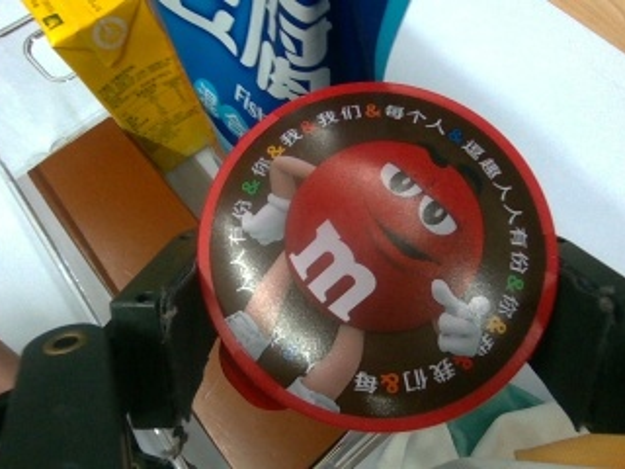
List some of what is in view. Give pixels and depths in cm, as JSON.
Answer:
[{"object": "round candy tin", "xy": [377, 256], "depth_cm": 8.0}]

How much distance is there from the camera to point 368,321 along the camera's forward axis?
7.7cm

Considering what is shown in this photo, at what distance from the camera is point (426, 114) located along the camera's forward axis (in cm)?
8.5

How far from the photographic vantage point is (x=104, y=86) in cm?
19.1

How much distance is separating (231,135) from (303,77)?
0.205 ft

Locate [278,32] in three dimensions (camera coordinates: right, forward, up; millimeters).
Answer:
(-8, 106, 51)

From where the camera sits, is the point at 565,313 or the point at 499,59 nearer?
the point at 565,313

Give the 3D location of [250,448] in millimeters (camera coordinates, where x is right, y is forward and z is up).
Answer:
(-22, 155, -78)

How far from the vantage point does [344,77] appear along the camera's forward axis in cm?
11.5

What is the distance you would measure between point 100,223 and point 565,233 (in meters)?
0.244

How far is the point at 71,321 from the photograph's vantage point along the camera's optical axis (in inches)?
9.50

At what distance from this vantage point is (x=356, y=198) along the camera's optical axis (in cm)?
8.2

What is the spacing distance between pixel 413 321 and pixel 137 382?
49mm

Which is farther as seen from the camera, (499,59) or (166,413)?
(499,59)

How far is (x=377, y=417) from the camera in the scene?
7.2 centimetres

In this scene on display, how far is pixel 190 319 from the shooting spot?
79mm

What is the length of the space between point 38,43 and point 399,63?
8.46 inches

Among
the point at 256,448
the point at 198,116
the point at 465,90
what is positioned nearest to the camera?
the point at 256,448
